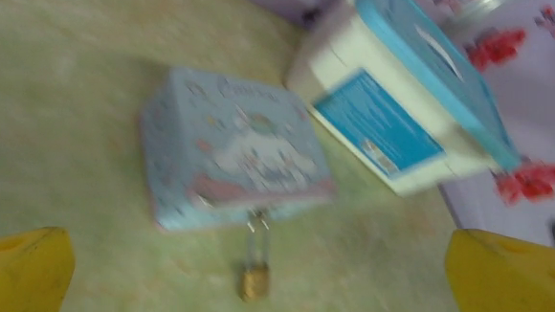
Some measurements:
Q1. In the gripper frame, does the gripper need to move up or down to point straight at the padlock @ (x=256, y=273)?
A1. Down.

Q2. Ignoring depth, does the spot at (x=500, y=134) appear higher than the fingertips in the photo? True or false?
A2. True.

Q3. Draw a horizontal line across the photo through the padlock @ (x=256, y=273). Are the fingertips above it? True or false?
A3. True.

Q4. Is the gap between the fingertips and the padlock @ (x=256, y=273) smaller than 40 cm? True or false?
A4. True.

